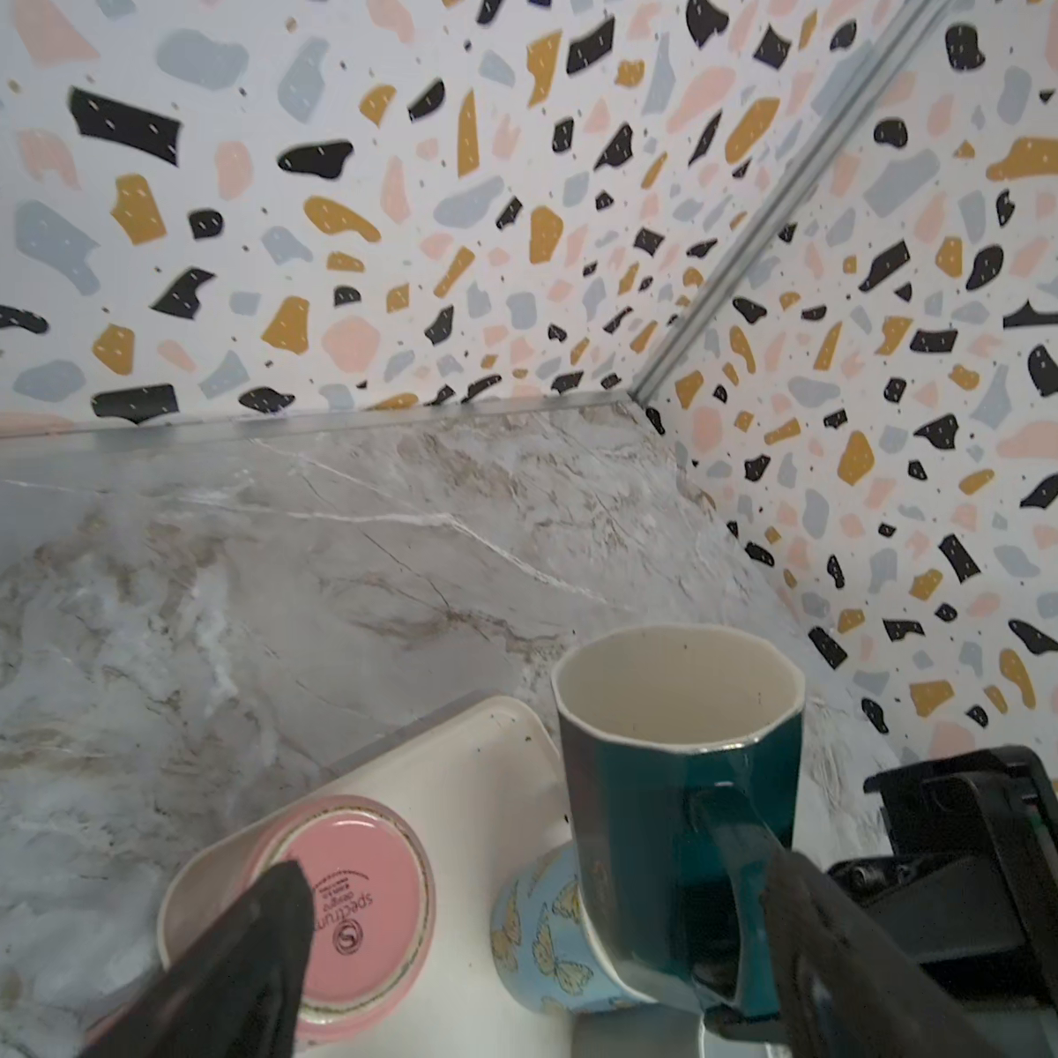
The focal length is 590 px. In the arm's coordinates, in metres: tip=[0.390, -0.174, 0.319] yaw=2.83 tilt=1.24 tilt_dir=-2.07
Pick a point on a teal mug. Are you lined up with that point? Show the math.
Teal mug: pixel (676, 805)
Where the gripper would land, going straight down: (250, 1055)
Offset right in the picture ~ 0.069 m
Offset up in the picture ~ 0.039 m
Picture right, in the arm's axes = (cos(yaw), sin(yaw)) = (cos(2.83), sin(2.83)) = (-0.952, 0.307)
Picture up, in the arm's axes = (-sin(yaw), cos(yaw)) = (-0.307, -0.952)
Move = offset right * picture right + offset up * picture up = 0.069 * (-0.952, 0.307) + 0.039 * (-0.307, -0.952) = (-0.078, -0.016) m
Goal = tip + move = (0.390, -0.174) + (-0.078, -0.016) = (0.312, -0.190) m
Length of the move = sqrt((-0.078)**2 + (-0.016)**2) = 0.080 m
Lined up (within 0.02 m)? 0.080 >= 0.02, so no
